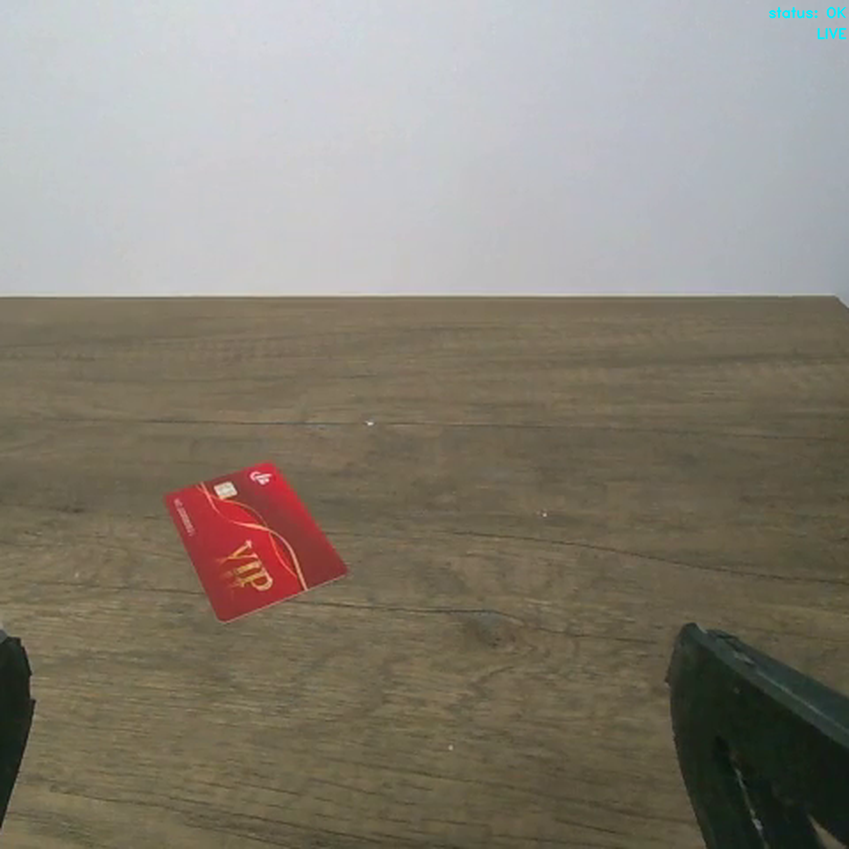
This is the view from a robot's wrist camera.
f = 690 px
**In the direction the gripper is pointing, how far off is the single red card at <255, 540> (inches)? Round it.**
7

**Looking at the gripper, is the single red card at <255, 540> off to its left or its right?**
left

